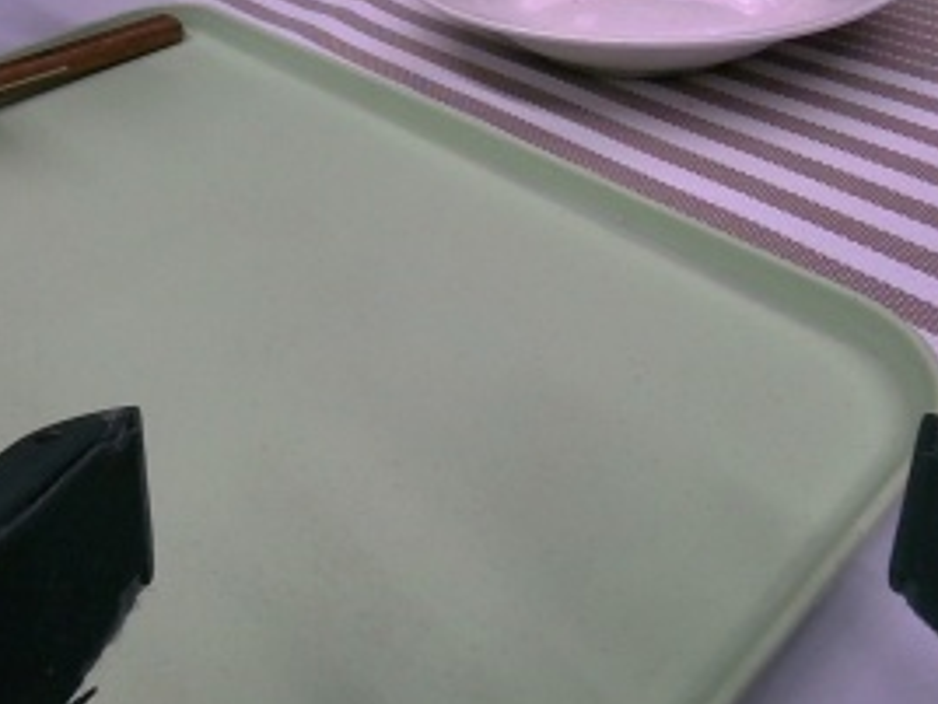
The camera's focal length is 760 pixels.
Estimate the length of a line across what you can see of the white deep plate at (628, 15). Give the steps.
Real size ≈ 14.2 cm
Edge pixels: (439, 14), (869, 14)
Size in pixels = 869 - 439 = 430 px
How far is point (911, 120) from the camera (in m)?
0.264
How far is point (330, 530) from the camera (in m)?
0.163
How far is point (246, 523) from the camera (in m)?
0.167
